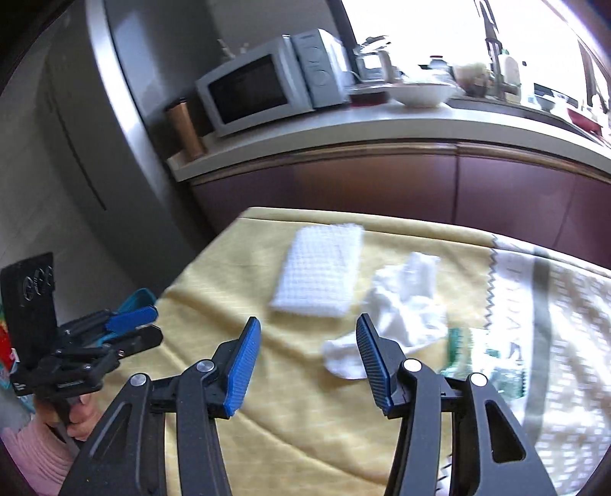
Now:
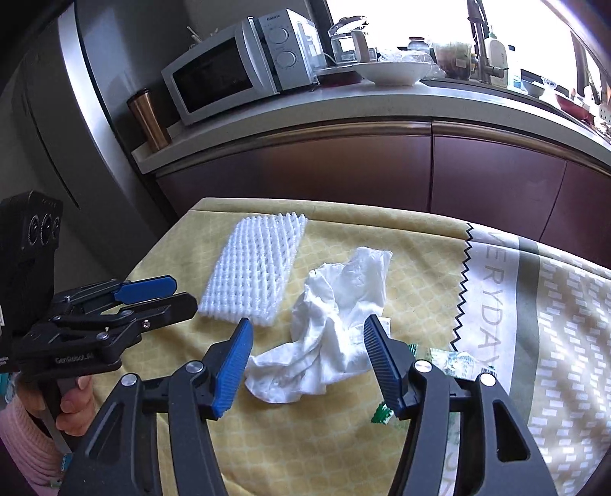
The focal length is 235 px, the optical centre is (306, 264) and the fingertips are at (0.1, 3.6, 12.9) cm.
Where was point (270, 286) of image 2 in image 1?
[341, 284]
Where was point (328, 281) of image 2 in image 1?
[392, 278]
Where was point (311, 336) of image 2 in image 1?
[383, 321]
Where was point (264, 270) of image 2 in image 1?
[334, 271]
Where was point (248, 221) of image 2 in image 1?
[309, 230]
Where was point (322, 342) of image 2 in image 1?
[392, 325]
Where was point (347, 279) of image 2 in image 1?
[405, 278]
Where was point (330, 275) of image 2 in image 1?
[392, 274]
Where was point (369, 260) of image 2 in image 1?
[422, 263]
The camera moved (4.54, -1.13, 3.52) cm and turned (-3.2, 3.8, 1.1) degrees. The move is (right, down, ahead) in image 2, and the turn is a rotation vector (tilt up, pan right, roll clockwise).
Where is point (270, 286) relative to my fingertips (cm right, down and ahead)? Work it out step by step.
In image 1: (341, 284)
Lens distortion: small
Corrected for the turn = (341, 284) rotated by (3.2, -3.8, -1.1) degrees = (325, 270)
Shift in x = 325 − 270 = 55 px
Pixels from centre = 325 − 306 = 19 px
Depth = (focal length × move right − pixels from centre × move ahead) ÷ shift = (235 × 4.54 − 19 × 3.52) ÷ 55 = (1066.9 − 66.88) ÷ 55 = 1000.02 ÷ 55 = 18.2 cm
Right of the camera = (x − centre x) × depth ÷ focal length = (270 − 306) × 18.2 ÷ 235 = -2.8 cm
Down from the camera = (y − centre y) × depth ÷ focal length = (286 − 264) × 18.2 ÷ 235 = 1.7 cm
Offset = (right, down, depth) − fingertips = (-2.8, 1.7, 18.2) − (0.1, 3.6, 12.9) = (-2.9, -1.9, 5.3) cm
If I closed now, would that point be between the fingertips? no
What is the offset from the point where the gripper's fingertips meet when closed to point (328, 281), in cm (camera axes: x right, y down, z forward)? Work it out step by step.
In image 1: (392, 278)
Lens distortion: too large to triangulate
Estimated depth ≈ 16.4 cm
Right of the camera = (x − centre x) × depth ÷ focal length = (328 − 306) × 16.4 ÷ 235 = 1.5 cm
Down from the camera = (y − centre y) × depth ÷ focal length = (281 − 264) × 16.4 ÷ 235 = 1.2 cm
Offset = (right, down, depth) − fingertips = (1.5, 1.2, 16.4) − (0.1, 3.6, 12.9) = (1.4, -2.4, 3.5) cm
If I closed now, would that point be between the fingertips? no
